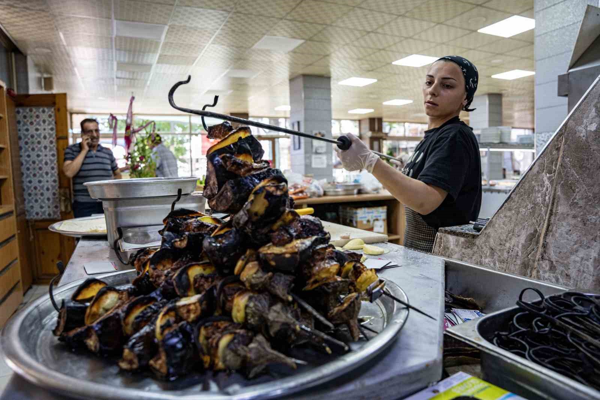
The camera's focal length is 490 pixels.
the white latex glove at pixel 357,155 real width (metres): 0.09
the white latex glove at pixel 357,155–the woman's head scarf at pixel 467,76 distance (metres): 0.42
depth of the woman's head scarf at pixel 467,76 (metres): 1.50
